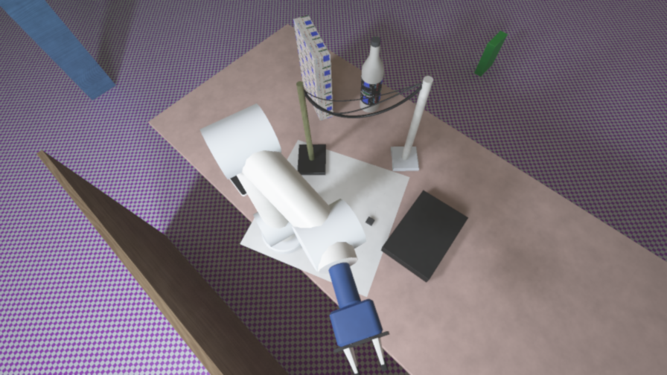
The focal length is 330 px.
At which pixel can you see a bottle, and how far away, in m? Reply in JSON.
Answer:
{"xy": [371, 77], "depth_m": 1.133}

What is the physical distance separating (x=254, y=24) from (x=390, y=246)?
228.6 cm

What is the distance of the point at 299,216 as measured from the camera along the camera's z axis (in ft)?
2.144

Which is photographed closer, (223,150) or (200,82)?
(223,150)

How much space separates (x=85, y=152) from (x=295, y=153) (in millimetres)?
1656

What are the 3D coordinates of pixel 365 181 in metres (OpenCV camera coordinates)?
(0.112, -0.019, 1.154)

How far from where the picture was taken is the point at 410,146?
1099 millimetres

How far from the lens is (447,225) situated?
3.381 ft

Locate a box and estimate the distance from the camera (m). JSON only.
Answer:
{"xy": [424, 235], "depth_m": 1.019}

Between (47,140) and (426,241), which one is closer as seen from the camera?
(426,241)

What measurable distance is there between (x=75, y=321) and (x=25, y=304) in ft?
0.961

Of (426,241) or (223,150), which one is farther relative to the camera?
(426,241)

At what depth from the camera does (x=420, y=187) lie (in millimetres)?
1138

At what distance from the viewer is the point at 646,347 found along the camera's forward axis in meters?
0.900

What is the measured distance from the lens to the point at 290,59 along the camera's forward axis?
56.59 inches

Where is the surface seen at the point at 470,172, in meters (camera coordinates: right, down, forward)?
(0.477, -0.053, 1.160)

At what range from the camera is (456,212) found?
105.0 cm

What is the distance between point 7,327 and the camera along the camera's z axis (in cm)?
162.7

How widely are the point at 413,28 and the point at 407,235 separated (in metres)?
2.046
